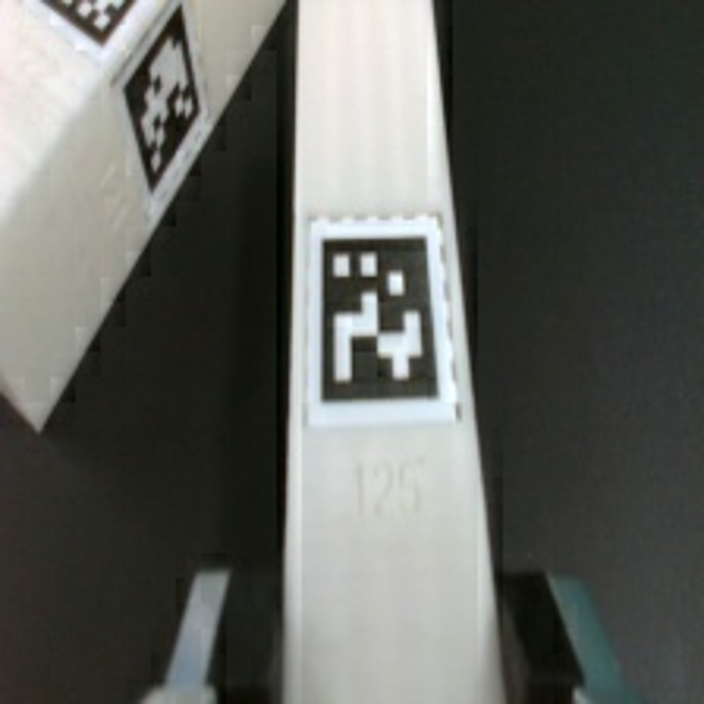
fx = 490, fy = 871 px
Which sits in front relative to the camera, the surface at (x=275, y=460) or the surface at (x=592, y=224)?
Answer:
surface at (x=275, y=460)
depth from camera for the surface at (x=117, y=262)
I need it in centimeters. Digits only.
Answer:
12.5
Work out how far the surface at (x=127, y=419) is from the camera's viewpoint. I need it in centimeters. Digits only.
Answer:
11.5
